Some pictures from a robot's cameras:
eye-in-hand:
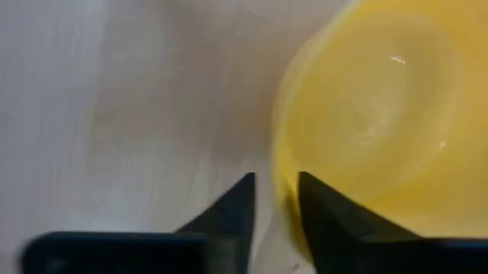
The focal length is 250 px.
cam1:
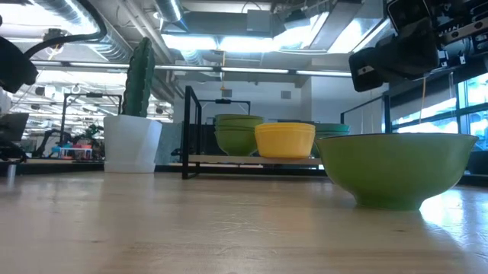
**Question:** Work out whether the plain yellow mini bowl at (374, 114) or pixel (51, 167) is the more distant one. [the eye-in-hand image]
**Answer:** the plain yellow mini bowl at (374, 114)

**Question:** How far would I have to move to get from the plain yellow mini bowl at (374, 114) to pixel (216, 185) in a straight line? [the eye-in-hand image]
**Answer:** 0.084 m

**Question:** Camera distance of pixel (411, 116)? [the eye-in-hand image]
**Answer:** 0.127 m

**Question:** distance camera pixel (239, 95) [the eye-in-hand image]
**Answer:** 0.099 m

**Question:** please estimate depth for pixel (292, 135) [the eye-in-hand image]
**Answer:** 0.113 m

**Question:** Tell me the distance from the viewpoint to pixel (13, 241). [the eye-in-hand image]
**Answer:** 0.098 m

